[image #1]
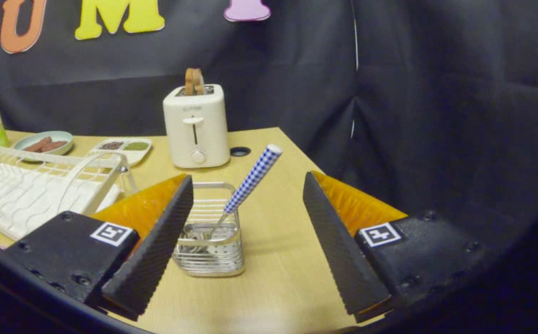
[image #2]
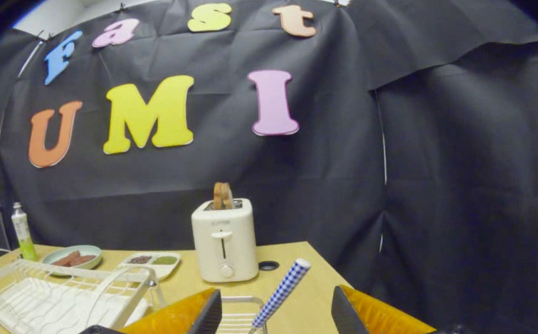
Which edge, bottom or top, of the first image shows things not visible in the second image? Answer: bottom
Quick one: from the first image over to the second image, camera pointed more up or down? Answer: up
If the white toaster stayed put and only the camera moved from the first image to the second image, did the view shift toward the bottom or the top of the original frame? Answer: the top
